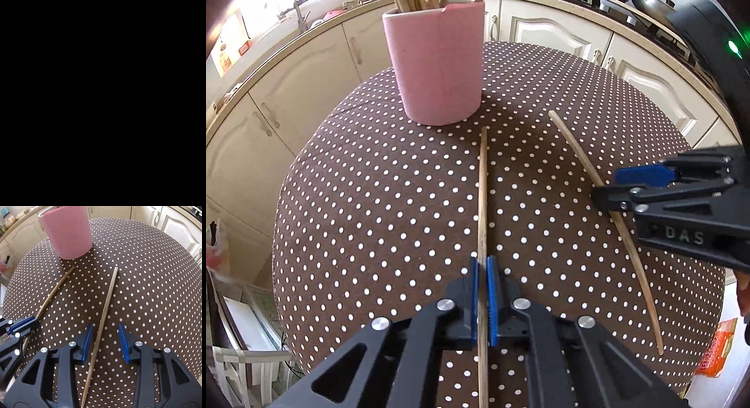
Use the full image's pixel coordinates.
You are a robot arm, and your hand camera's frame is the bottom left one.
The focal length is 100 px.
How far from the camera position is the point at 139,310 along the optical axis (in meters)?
0.127

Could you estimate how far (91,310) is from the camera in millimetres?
134

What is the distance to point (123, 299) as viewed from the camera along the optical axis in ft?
0.439

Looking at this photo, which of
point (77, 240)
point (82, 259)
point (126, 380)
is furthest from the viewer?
point (82, 259)

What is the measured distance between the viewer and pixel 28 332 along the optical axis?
11.4 cm

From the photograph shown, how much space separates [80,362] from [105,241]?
0.680 ft

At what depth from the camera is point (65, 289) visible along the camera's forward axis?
147 mm

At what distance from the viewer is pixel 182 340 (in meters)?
0.106

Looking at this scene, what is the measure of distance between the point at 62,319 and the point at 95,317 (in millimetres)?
50

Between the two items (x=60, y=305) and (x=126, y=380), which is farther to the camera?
(x=60, y=305)

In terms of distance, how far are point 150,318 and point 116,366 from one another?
0.271ft

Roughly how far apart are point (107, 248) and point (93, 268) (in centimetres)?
5.6

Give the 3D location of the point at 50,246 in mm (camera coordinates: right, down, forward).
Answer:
(-132, -154, 186)

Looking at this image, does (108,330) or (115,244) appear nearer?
(108,330)

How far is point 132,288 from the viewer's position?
0.136 m

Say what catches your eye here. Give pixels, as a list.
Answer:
- holder (69, 232)

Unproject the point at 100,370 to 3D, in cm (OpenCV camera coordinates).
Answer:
(-0.2, 8.8, 11.2)

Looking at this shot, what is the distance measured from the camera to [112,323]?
0.128m
